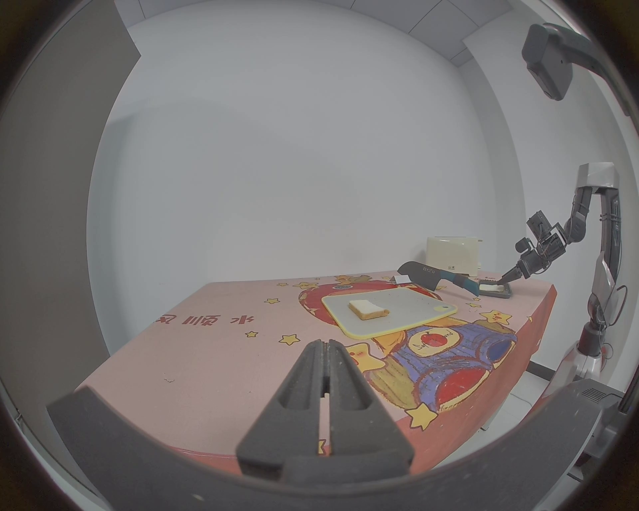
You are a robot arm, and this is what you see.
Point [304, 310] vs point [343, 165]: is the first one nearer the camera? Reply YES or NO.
YES
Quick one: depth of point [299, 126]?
About 62.8 centimetres.
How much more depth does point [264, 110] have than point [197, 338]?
by 35.7 centimetres
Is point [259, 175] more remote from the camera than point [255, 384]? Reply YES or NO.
YES
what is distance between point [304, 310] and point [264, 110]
Straight line: 80.2 centimetres.
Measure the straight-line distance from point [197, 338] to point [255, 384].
Looks like 14.6 centimetres.
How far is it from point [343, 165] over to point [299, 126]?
Roughly 25.7 centimetres in a straight line.
